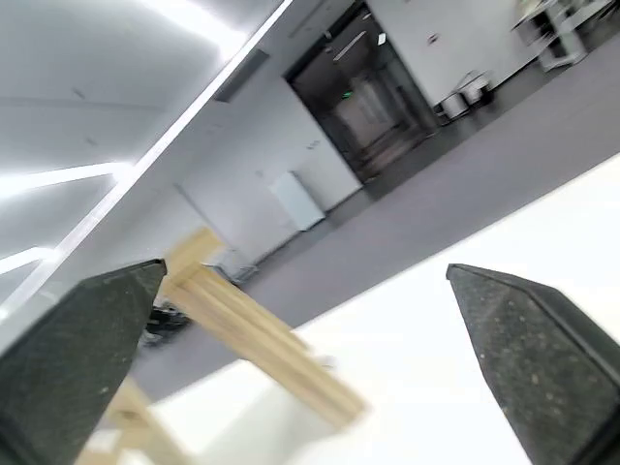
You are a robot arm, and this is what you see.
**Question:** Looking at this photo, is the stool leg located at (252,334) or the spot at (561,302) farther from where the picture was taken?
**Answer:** The stool leg located at (252,334).

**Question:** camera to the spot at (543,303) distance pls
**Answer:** 6.1 centimetres.

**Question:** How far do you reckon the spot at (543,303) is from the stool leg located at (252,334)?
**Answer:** 26.7 centimetres.

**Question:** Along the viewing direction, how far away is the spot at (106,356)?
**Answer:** 7.3 centimetres.

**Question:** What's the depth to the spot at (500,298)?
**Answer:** 7.1 centimetres.

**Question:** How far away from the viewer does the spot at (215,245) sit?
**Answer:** 28.6 centimetres.

